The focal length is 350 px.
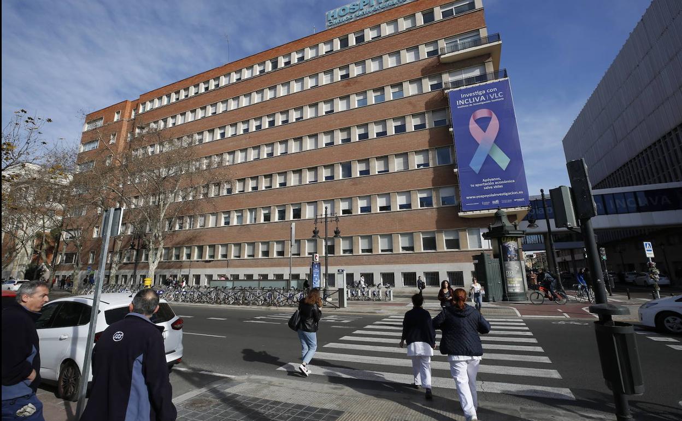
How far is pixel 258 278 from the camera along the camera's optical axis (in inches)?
1385

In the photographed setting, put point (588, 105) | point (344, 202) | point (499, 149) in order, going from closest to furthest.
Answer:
point (499, 149) → point (344, 202) → point (588, 105)

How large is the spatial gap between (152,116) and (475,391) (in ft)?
180

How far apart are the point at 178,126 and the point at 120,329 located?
4791 cm

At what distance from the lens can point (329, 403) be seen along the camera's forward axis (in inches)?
239

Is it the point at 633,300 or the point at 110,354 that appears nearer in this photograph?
the point at 110,354

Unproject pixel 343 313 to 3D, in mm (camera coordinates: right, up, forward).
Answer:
(130, -5427, 18609)

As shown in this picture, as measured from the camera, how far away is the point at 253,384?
6.97 m

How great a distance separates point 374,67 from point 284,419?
35.4 meters

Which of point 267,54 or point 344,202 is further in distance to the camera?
point 267,54

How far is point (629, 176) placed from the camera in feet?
196

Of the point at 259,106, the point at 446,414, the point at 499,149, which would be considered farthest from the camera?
the point at 259,106

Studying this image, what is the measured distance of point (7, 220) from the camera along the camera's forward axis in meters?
28.6

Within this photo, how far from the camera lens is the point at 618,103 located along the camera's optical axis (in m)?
62.1

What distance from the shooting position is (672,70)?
46375mm

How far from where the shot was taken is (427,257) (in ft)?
95.8

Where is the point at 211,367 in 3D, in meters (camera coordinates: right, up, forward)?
(-3.08, -3.73, 8.38)

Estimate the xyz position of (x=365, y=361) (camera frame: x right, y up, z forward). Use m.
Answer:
(0.60, -3.70, 8.63)

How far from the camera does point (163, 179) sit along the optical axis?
31.4 m

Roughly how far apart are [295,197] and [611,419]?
3177 centimetres

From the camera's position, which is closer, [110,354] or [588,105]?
[110,354]

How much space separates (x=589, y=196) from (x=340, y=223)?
93.2ft

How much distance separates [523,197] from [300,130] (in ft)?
73.6
